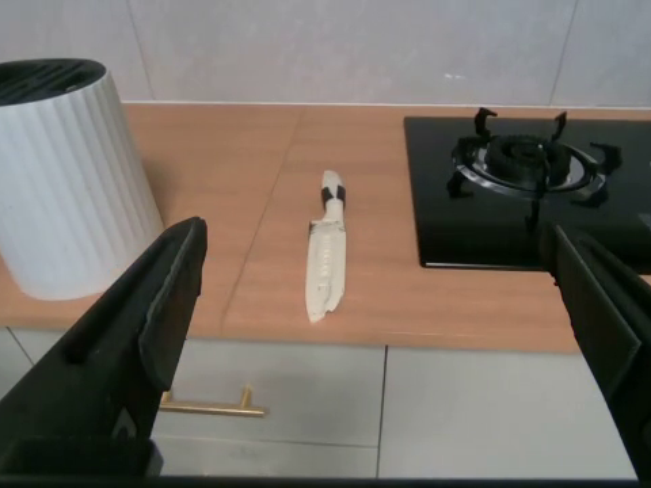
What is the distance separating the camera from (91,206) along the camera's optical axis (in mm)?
417

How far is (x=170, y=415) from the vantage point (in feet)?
1.830

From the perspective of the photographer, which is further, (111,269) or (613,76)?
(613,76)

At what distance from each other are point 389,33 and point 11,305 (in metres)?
0.698

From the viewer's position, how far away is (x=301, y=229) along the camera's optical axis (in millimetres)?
524

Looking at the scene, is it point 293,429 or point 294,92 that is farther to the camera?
point 294,92

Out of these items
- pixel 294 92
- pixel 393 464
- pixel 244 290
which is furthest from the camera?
pixel 294 92

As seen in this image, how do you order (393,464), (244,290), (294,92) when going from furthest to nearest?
(294,92)
(393,464)
(244,290)

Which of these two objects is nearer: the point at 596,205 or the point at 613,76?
the point at 596,205

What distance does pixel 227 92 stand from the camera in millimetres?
889

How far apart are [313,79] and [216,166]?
0.316 meters

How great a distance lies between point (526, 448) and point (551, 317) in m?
0.272

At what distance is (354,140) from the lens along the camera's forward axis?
70.5cm

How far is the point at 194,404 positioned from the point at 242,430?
104mm

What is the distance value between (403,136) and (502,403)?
1.386ft

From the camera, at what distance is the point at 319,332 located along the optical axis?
1.343 feet

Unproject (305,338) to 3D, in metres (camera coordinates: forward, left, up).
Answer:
(0.413, 0.018, -0.088)

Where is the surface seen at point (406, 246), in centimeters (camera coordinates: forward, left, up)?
(49.2, -9.0, -0.3)

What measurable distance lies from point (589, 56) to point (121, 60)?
878 millimetres

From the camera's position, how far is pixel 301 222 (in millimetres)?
534

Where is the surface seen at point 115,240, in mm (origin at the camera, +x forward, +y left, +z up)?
(451, 208, 3)

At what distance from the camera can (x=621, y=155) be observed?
0.644m

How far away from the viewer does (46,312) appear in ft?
1.430
